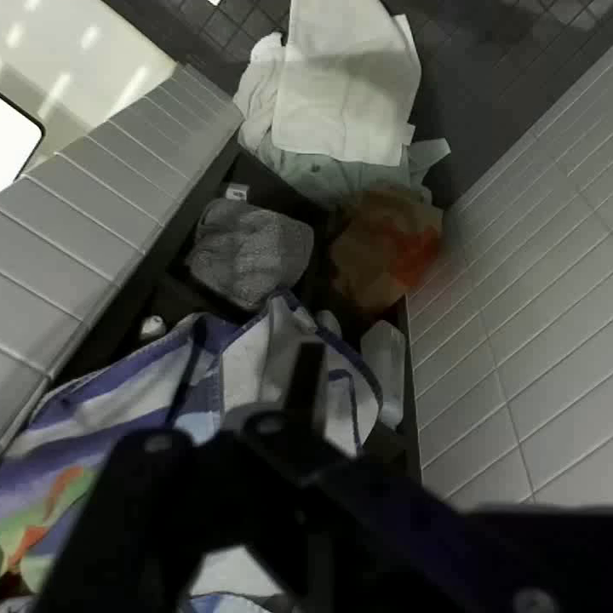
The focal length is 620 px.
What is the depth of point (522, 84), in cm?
135.8
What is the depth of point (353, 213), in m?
1.23
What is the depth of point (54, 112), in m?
1.31
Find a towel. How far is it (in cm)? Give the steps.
Position in the image: (351, 75)
Endpoints: (282, 69), (417, 88)
Size in the image = √((417 - 282)² + (88 - 69)²) = 136 px
Physical size ≈ 28.0 cm
Depth = focal length × physical size / size in the image = 620 × 28.0 / 136 = 127.6 cm
